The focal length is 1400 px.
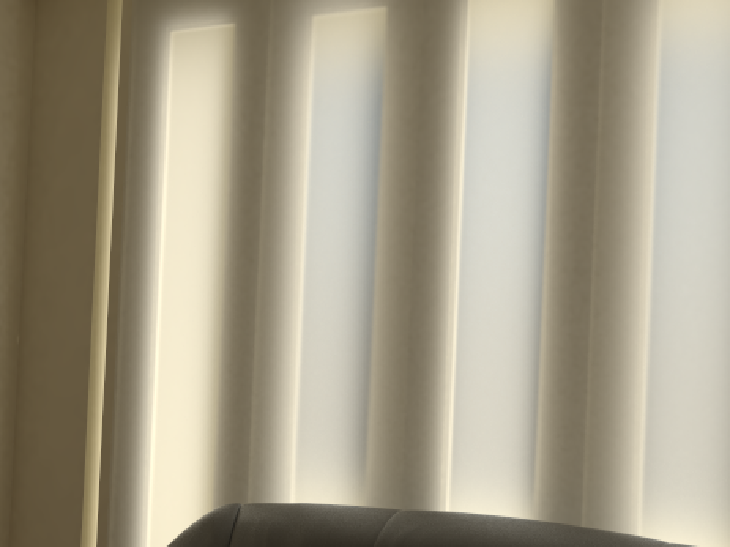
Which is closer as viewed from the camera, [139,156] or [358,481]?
[358,481]

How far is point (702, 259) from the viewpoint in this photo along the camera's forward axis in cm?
371

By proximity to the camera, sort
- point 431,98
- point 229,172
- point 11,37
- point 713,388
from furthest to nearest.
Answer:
point 11,37
point 229,172
point 431,98
point 713,388

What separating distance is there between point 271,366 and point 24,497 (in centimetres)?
118

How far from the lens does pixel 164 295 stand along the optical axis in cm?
461

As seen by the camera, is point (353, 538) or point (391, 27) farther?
point (391, 27)

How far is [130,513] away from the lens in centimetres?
462

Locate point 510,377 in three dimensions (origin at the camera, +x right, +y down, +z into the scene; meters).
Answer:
(0.40, 0.29, 3.96)

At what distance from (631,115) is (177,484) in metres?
1.85

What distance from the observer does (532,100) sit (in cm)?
399

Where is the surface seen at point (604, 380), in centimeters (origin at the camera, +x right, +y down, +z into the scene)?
(63, 29, 382)

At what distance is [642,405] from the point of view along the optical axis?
3.76m

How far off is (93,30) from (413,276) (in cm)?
158

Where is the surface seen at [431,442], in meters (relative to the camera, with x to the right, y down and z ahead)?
(0.19, 0.49, 4.07)

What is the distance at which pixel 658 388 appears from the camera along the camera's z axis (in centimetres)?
375

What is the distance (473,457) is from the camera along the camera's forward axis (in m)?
4.00

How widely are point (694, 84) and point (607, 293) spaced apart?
1.92 feet

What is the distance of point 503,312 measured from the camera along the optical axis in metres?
3.98

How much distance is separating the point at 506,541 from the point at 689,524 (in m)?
0.48

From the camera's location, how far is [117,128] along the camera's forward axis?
15.7ft

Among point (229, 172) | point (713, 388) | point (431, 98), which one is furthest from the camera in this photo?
point (229, 172)

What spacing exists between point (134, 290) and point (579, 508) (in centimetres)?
169
